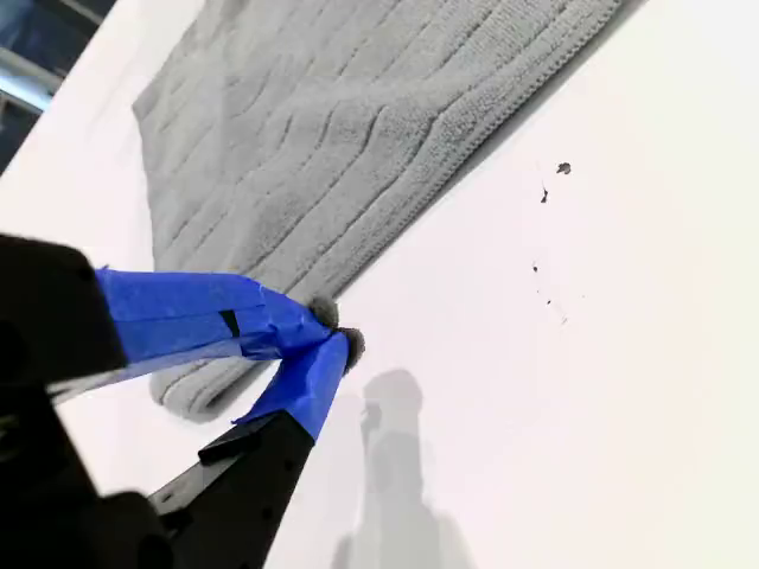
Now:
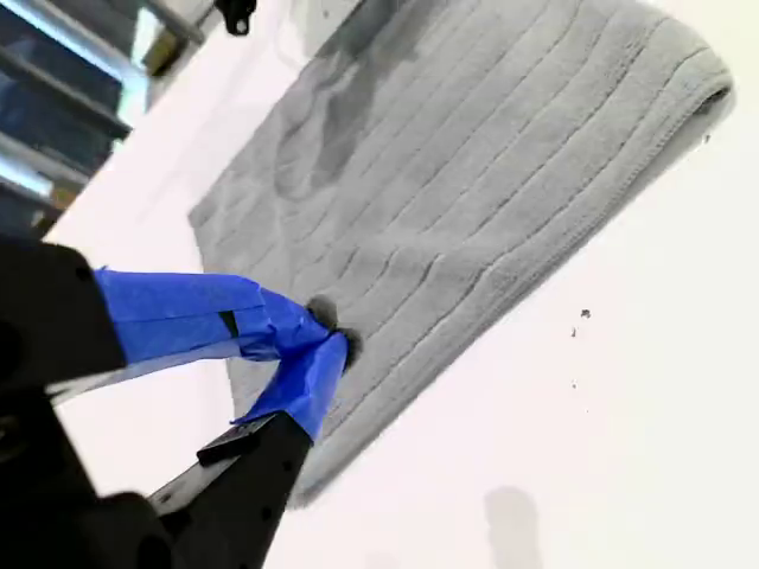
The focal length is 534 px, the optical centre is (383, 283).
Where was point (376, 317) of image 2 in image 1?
[310, 196]
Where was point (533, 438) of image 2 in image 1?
[481, 337]
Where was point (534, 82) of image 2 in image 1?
out of view
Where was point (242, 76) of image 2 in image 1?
out of view
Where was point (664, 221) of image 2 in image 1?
[690, 23]
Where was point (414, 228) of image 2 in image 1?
[361, 79]
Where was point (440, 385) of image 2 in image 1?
[375, 275]
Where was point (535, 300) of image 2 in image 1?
[502, 156]
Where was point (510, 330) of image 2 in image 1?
[466, 198]
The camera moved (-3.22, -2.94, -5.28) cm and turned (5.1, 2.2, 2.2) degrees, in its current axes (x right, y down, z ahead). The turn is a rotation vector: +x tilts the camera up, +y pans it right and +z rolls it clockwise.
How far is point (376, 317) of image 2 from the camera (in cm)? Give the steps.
Same point in image 1: (310, 196)
Lens distortion: small
Corrected for the turn = (310, 196) rotated by (-5.1, -2.2, -2.2) degrees = (287, 247)
Shift in x = 287 - 376 = -89 px
Pixels from centre = 287 - 383 = -96 px
Depth = (focal length × move right - pixels from centre × move ahead) / shift = (534 × (-3.22) - (-96) × (-5.28)) / (-89) = (-1719.48 - 506.88) / (-89) = -2226.36 / (-89) = 25.0 cm
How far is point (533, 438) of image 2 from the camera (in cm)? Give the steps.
Same point in image 1: (481, 337)
Lens distortion: small
Corrected for the turn = (481, 337) rotated by (-5.1, -2.2, -2.2) degrees = (464, 382)
Shift in x = 464 - 533 = -69 px
Pixels from centre = 464 - 383 = 81 px
Depth = (focal length × move right - pixels from centre × move ahead) / shift = (534 × (-3.22) - 81 × (-5.28)) / (-69) = (-1719.48 - (-427.68)) / (-69) = -1291.8 / (-69) = 18.7 cm
